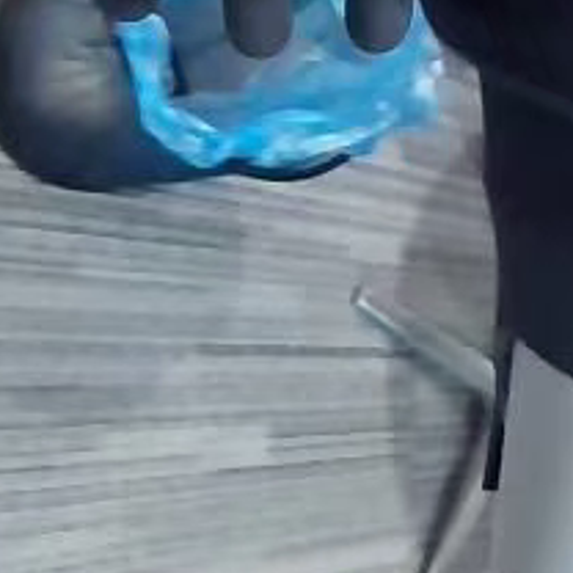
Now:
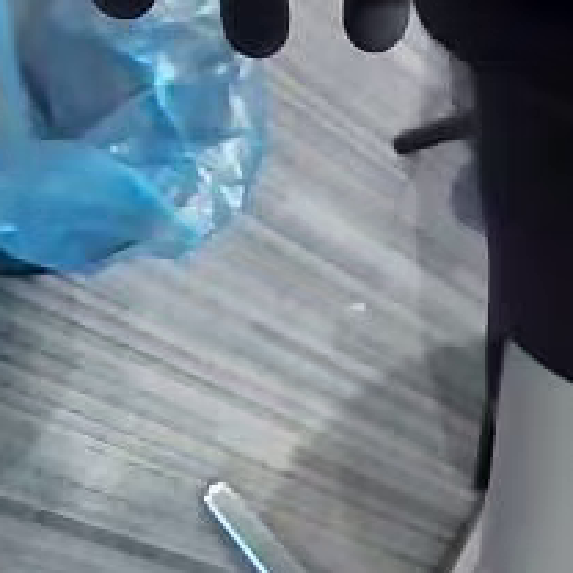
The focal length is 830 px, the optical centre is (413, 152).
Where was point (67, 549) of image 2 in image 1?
[285, 366]
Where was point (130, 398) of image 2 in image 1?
[289, 250]
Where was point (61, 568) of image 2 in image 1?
[286, 380]
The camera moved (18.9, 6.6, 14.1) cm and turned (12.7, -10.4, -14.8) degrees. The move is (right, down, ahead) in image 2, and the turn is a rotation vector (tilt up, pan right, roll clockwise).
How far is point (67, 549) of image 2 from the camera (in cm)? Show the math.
In image 1: (285, 366)
Lens distortion: small
Corrected for the turn = (285, 366) rotated by (-12.7, 10.4, 14.8) degrees = (353, 546)
Shift in x = 353 - 67 = 286 px
Pixels from centre = 353 - 413 = -60 px
Depth = (focal length · move right - pixels from centre · move ahead) / shift = (830 · 18.9 - (-60) · 14.1) / 286 = (15687 - (-846)) / 286 = 16533 / 286 = 57.8 cm
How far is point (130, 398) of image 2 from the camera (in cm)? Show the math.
In image 1: (289, 250)
Lens distortion: small
Corrected for the turn = (289, 250) rotated by (-12.7, 10.4, 14.8) degrees = (391, 423)
Shift in x = 391 - 130 = 261 px
Pixels from centre = 391 - 413 = -22 px
Depth = (focal length · move right - pixels from centre · move ahead) / shift = (830 · 18.9 - (-22) · 14.1) / 261 = (15687 - (-310.2)) / 261 = 15997.2 / 261 = 61.3 cm
